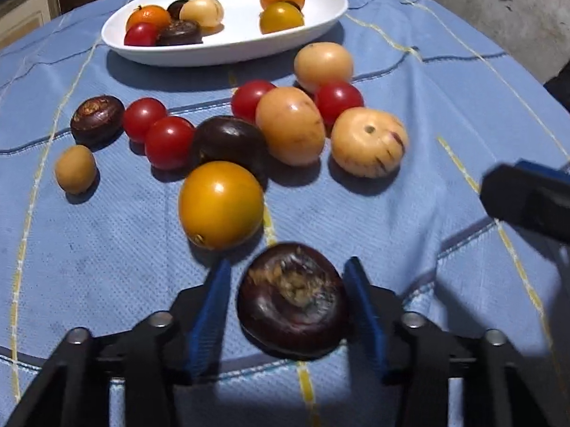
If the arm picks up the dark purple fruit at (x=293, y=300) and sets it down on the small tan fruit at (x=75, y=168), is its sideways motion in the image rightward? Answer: No.
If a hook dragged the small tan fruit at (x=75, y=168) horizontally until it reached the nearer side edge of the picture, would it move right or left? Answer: Left.
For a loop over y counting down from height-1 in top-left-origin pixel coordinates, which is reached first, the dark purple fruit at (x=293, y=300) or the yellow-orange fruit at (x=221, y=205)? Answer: The dark purple fruit.
